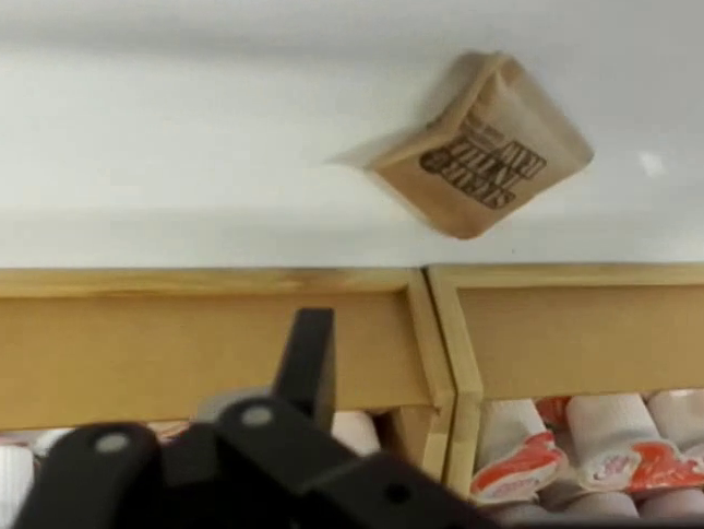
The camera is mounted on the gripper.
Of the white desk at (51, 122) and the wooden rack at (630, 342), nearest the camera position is the white desk.
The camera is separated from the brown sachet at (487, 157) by 22.1 centimeters.
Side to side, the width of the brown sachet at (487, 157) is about 5.0 centimeters.
